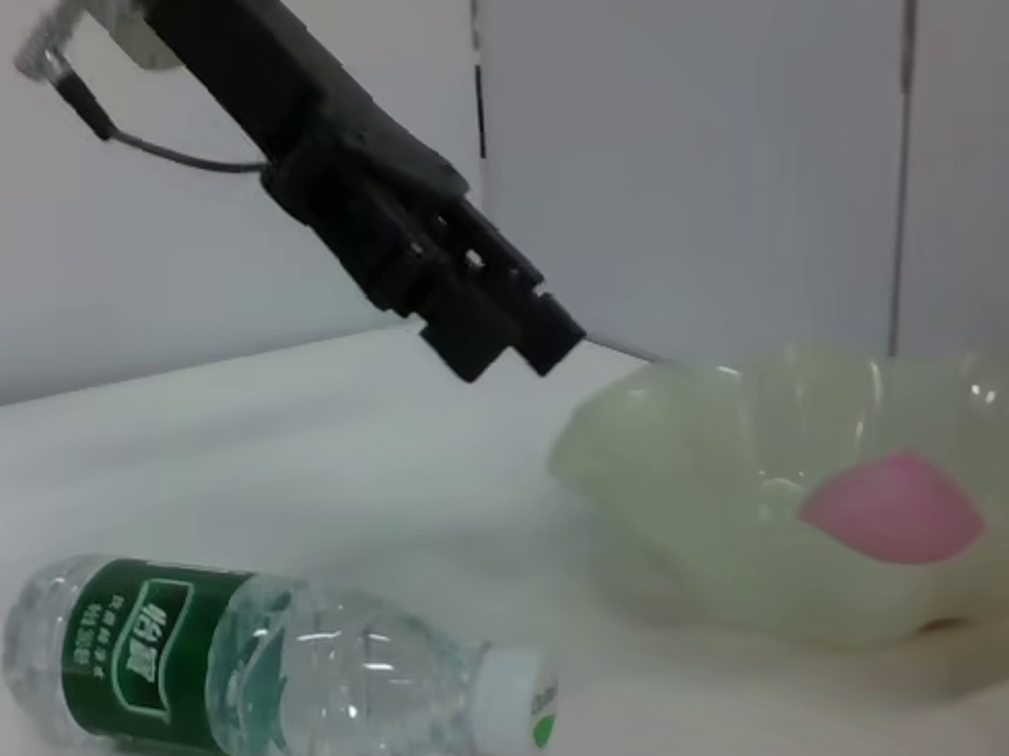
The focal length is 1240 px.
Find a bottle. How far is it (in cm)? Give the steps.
Pixel: (270, 672)
Opposite edges: (5, 636), (555, 718)
Apparent size = √((555 - 5)² + (718 - 636)²) = 556 px
True size ≈ 18.0 cm
Depth = focal length × true size / apparent size = 1240 × 18.0 / 556 = 40.1 cm
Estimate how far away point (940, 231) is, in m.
0.547
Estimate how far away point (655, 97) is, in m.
0.708
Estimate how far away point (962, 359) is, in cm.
53.8
